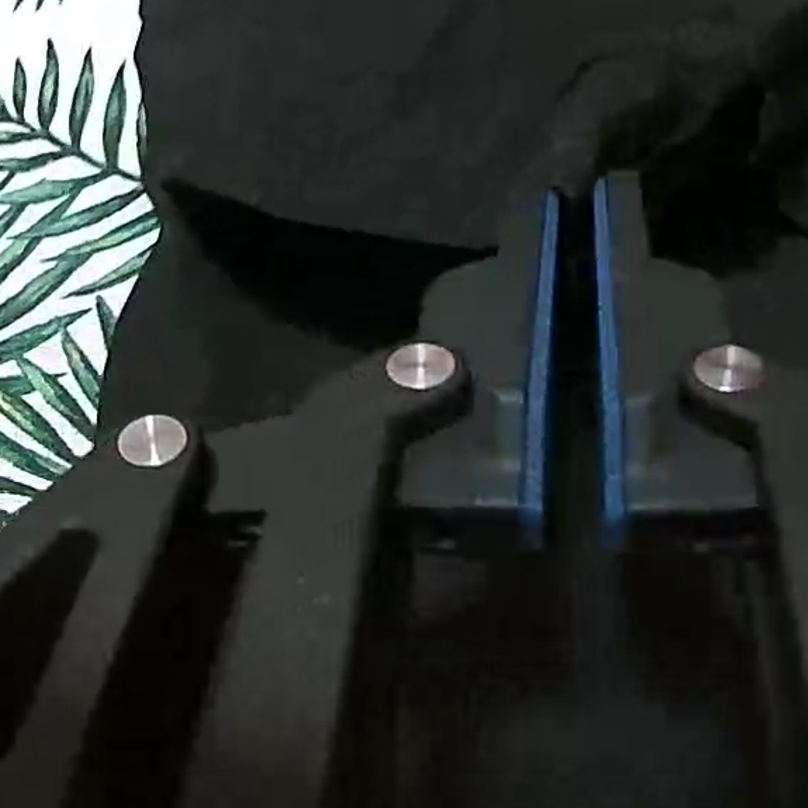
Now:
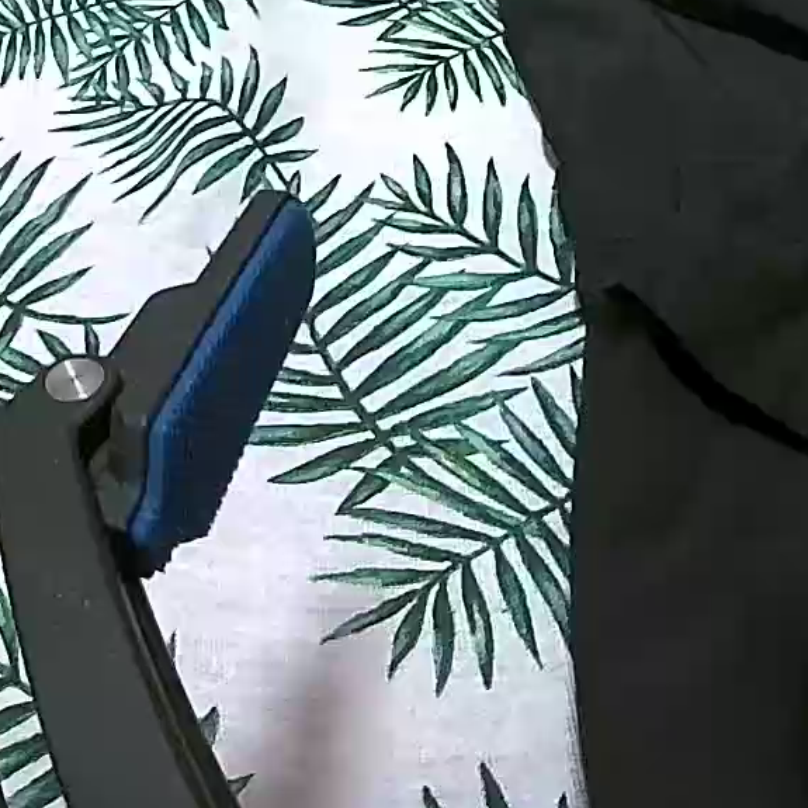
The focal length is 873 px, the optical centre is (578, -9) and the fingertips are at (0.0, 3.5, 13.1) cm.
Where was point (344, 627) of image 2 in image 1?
out of view
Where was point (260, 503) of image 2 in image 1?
out of view
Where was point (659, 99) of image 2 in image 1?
out of view
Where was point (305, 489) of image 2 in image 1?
out of view
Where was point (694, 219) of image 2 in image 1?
[273, 74]
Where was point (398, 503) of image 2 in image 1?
out of view
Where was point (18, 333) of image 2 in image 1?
out of view
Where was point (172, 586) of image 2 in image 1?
out of view
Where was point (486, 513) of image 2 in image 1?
[35, 462]
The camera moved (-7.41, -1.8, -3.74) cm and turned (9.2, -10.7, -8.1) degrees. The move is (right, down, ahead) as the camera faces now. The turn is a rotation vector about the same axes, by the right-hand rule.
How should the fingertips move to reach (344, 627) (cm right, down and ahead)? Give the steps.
In image 1: out of view, so can't triangulate
Estimated depth ≈ 13.8 cm
Right of the camera ≈ -4.8 cm
Down from the camera ≈ 13.0 cm
Offset = (right, down, depth) − fingertips = (-4.8, 13.0, 13.8) − (0.0, 3.5, 13.1) = (-4.8, 9.5, 0.7) cm
Would closing now pinch that exact spot? no
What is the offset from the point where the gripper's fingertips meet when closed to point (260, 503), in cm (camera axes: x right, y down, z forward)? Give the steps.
In image 1: out of view, so can't triangulate
Estimated depth ≈ 16.0 cm
Right of the camera ≈ -7.1 cm
Down from the camera ≈ 11.4 cm
Offset = (right, down, depth) − fingertips = (-7.1, 11.4, 16.0) − (0.0, 3.5, 13.1) = (-7.1, 7.9, 2.9) cm
Would closing now pinch that exact spot? no
